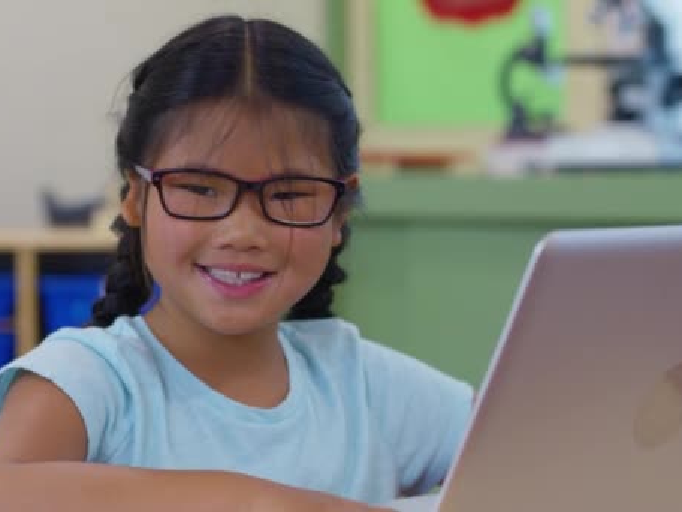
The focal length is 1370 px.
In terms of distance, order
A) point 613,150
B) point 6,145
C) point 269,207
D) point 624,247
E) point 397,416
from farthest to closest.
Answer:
point 6,145 → point 613,150 → point 397,416 → point 269,207 → point 624,247

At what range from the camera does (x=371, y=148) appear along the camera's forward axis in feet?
8.63

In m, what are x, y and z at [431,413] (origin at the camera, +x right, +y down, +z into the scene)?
(0.07, 0.13, 1.12)

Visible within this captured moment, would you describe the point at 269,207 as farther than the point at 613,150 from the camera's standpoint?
No

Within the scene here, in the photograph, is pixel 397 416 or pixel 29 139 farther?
pixel 29 139

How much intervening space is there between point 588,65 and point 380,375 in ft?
5.20

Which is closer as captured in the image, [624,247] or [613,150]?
[624,247]

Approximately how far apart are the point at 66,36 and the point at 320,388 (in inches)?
101

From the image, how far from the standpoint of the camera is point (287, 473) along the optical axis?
99 centimetres

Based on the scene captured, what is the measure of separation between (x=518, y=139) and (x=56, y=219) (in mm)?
1420

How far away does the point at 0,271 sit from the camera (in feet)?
9.76

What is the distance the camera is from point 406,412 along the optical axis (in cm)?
111

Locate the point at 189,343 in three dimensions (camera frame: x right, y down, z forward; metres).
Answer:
(-0.11, 0.06, 1.00)

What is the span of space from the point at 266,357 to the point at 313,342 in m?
0.07

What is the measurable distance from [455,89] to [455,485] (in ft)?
7.53

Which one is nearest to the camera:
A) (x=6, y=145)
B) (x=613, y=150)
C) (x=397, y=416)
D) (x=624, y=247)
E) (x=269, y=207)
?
(x=624, y=247)

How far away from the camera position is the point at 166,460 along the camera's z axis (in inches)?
37.3

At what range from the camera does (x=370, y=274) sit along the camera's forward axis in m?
1.90

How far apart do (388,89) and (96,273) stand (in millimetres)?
746

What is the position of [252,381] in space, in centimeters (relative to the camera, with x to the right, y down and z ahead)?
(-7, 9, 102)

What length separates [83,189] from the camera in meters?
3.47

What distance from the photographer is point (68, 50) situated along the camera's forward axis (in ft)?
11.3

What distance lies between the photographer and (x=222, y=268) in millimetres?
915
